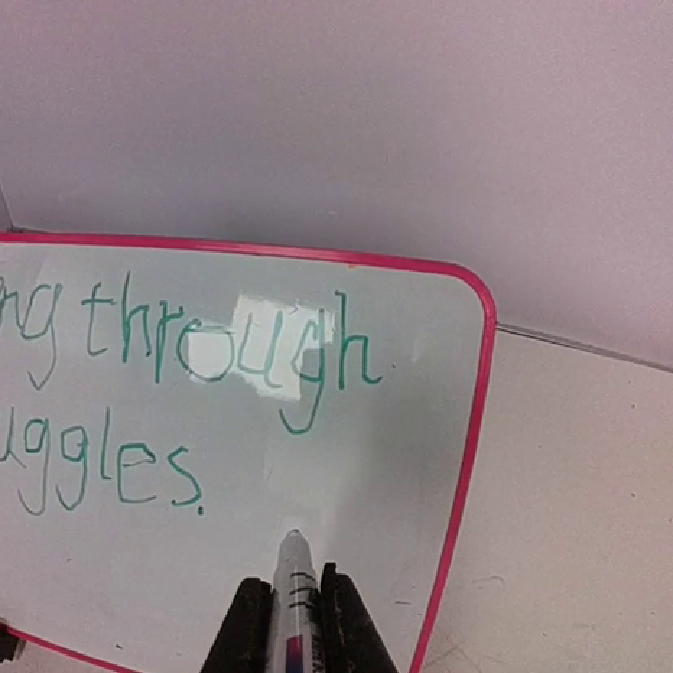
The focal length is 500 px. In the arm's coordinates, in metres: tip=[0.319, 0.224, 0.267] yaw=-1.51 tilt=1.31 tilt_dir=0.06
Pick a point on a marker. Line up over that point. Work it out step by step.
Marker: pixel (296, 614)
Going straight down, the gripper lands at: (304, 596)
Error right in the picture ≈ -0.001 m
Error up in the picture ≈ -0.009 m
Picture right, in the arm's axes = (cos(yaw), sin(yaw)) = (cos(-1.51), sin(-1.51)) = (0.061, -0.998)
Picture up, in the arm's axes = (-sin(yaw), cos(yaw)) = (0.998, 0.061)
Move = error right × picture right + error up × picture up = -0.001 × (0.061, -0.998) + (-0.009) × (0.998, 0.061) = (-0.009, 0.000) m
Goal = tip + move = (0.319, 0.224) + (-0.009, 0.000) = (0.310, 0.224) m
Distance to move = √((-0.009)² + 0.000²) = 0.009 m
Lined up already (within 0.02 m)? 0.009 < 0.02, so yes
